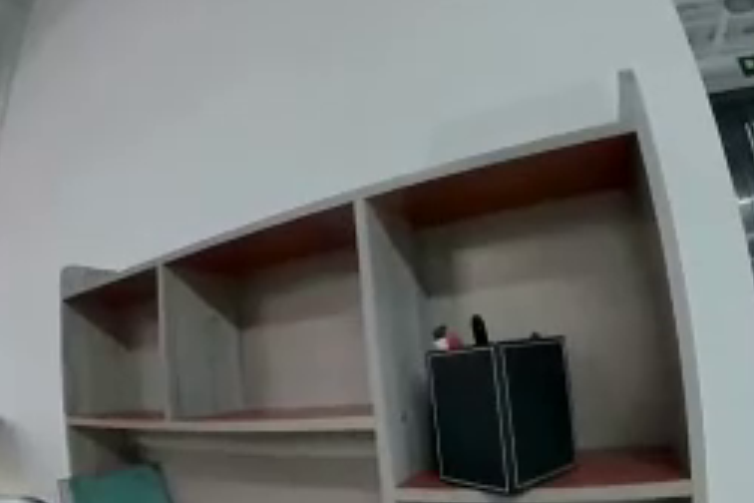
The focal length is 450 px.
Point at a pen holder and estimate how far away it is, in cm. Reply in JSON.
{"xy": [504, 414], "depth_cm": 32.5}
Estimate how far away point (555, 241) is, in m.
0.46
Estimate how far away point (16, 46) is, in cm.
139.6
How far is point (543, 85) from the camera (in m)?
0.47
